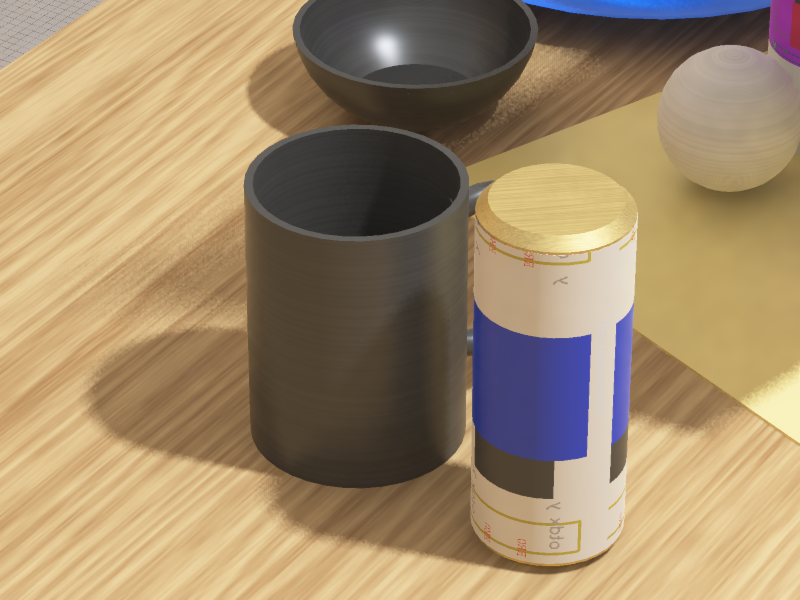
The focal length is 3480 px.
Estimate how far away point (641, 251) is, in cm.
135.6
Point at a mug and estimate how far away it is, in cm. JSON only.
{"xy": [358, 304], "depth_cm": 118.5}
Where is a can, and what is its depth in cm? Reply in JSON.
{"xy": [551, 363], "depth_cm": 113.7}
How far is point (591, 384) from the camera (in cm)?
114.5
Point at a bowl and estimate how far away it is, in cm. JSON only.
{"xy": [415, 56], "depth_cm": 147.6}
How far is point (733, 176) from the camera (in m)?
1.37
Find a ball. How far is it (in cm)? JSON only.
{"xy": [729, 118], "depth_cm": 135.6}
